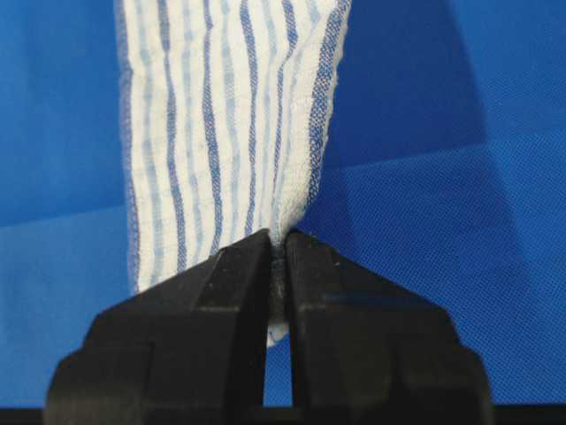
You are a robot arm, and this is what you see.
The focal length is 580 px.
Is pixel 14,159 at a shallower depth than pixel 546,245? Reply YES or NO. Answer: NO.
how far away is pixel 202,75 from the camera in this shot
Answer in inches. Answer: Estimated at 10.0 inches.
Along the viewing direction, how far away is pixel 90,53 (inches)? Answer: It's roughly 11.5 inches from the lens.
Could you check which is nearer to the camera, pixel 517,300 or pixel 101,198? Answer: Closer: pixel 517,300
